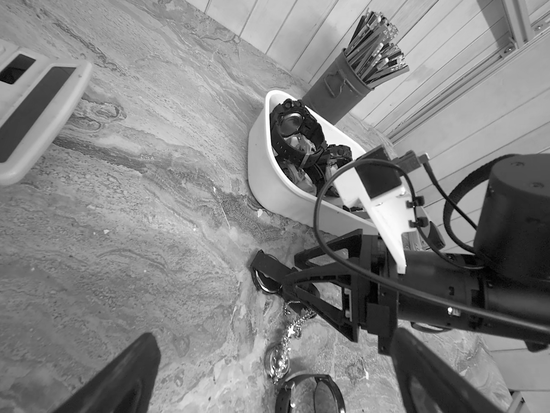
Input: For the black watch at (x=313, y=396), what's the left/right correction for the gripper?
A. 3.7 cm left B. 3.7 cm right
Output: B
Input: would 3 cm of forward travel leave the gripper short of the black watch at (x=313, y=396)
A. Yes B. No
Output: A
